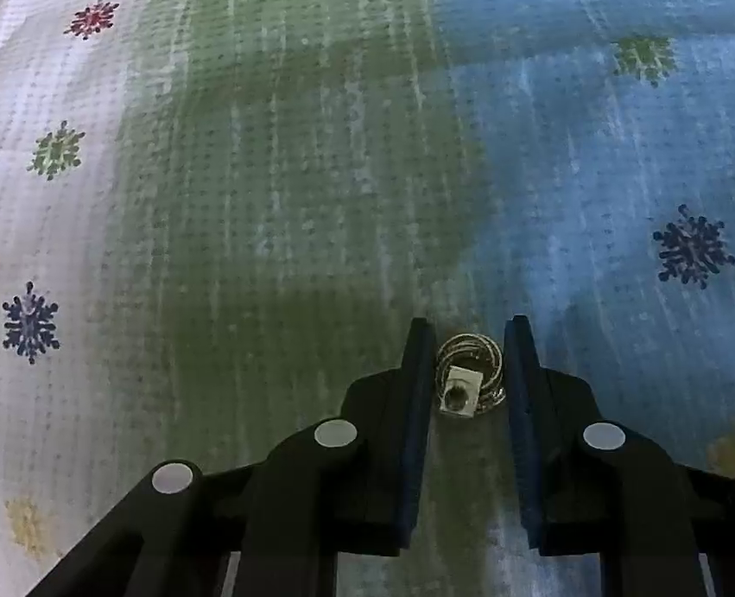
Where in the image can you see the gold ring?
(470, 377)

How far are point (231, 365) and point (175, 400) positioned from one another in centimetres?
1.8

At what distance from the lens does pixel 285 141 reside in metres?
0.14

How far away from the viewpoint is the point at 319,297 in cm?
13.0

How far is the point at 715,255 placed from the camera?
11.6 cm

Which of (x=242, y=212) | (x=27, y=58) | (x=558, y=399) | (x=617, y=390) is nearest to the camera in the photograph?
(x=558, y=399)

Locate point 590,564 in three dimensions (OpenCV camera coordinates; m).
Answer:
(0.048, 0.065, 0.107)

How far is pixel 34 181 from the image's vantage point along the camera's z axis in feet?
0.48

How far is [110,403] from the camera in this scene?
0.418 feet

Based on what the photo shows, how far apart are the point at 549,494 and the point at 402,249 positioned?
0.240 ft

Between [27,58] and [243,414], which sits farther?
[27,58]

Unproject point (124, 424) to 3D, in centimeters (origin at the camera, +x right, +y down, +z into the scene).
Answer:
(-6.4, 3.4, 12.6)

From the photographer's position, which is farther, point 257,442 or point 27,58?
point 27,58

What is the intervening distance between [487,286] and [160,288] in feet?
0.28

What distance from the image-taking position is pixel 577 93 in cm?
12.9

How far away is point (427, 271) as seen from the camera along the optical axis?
12.7 cm

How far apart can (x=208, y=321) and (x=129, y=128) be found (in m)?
0.07

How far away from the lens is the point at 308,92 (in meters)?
0.14
